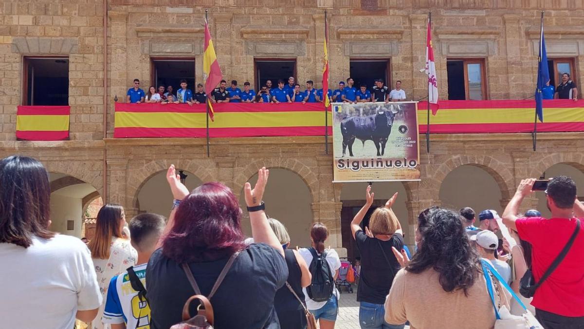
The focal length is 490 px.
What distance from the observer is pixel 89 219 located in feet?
74.6

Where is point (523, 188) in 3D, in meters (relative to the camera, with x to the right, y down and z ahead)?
(1.50, 0.16, 3.15)

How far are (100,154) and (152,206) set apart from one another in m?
2.83

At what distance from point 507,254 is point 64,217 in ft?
50.5

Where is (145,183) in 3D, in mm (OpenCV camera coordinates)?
(-4270, 568, 14211)

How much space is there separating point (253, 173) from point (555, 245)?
984 centimetres

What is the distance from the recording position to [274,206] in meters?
14.8

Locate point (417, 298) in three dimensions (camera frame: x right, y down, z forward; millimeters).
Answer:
(595, 635, 2311)

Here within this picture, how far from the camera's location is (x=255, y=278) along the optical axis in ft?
6.18

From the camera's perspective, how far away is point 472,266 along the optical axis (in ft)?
7.54

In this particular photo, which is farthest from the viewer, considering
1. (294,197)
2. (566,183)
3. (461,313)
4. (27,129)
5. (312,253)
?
(294,197)

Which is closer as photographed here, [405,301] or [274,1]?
[405,301]

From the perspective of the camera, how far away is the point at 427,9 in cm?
1326

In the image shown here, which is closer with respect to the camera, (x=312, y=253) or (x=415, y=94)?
(x=312, y=253)

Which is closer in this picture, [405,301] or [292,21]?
[405,301]

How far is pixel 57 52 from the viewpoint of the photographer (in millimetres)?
12383

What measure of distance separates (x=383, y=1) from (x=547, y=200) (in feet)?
36.5

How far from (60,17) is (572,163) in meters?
13.9

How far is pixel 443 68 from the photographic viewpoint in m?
13.2

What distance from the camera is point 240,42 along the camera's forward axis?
12906 mm

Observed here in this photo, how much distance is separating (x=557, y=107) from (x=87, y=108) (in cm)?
1210

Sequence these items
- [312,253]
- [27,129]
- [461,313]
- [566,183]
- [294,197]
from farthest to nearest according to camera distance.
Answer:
[294,197] → [27,129] → [312,253] → [566,183] → [461,313]

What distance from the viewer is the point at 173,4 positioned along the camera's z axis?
42.1 ft
